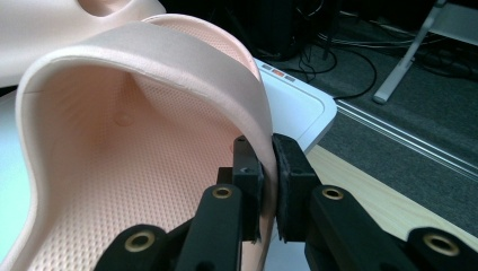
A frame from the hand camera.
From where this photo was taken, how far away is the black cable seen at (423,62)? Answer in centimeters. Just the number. 152.2
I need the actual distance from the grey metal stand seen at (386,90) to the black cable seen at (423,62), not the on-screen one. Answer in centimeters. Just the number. 43.5
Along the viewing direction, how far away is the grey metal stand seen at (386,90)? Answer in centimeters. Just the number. 134.9
